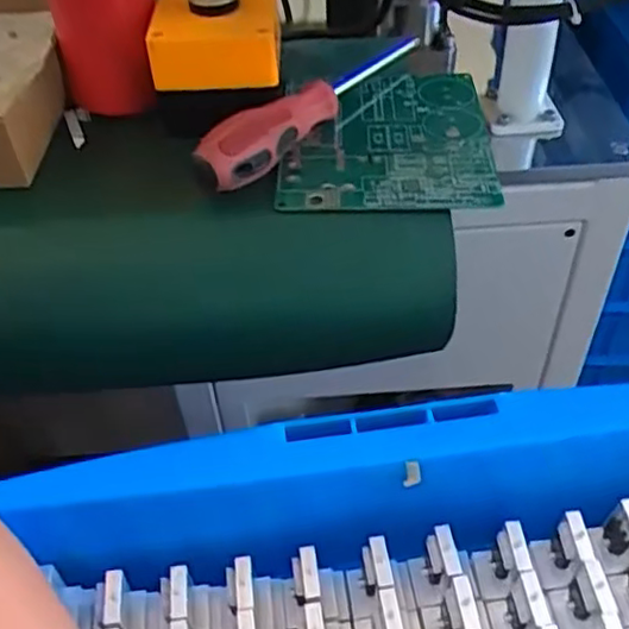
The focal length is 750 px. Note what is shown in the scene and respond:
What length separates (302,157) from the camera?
431mm

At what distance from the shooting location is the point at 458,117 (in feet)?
1.499

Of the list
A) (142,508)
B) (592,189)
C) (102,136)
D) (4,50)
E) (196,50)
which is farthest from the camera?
(592,189)

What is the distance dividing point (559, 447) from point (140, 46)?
30.7cm

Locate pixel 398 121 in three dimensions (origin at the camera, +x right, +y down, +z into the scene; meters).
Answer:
(0.052, -0.118, 0.458)

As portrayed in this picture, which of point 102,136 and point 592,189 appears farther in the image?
point 592,189

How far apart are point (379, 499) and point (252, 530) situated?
6.5 centimetres

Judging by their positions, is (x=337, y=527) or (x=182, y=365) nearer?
(x=337, y=527)

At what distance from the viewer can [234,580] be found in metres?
0.367

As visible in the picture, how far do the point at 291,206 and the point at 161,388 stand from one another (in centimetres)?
13.2

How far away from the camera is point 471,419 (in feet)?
1.231

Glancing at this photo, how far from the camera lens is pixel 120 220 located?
1.341 feet

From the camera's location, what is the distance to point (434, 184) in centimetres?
40.9

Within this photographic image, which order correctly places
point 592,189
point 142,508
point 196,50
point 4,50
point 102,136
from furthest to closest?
point 592,189
point 4,50
point 102,136
point 196,50
point 142,508

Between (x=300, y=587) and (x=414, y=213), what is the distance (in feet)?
0.648

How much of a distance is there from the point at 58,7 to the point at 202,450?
27.1 centimetres

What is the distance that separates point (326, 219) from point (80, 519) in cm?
19.4

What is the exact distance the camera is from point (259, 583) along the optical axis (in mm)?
395

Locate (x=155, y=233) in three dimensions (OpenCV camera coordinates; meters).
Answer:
(-0.086, -0.044, 0.406)

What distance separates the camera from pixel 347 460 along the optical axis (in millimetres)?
366

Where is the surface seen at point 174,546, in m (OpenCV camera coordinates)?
(-0.070, 0.115, 0.380)

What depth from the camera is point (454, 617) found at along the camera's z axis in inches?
13.87

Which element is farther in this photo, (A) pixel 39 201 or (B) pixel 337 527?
(A) pixel 39 201
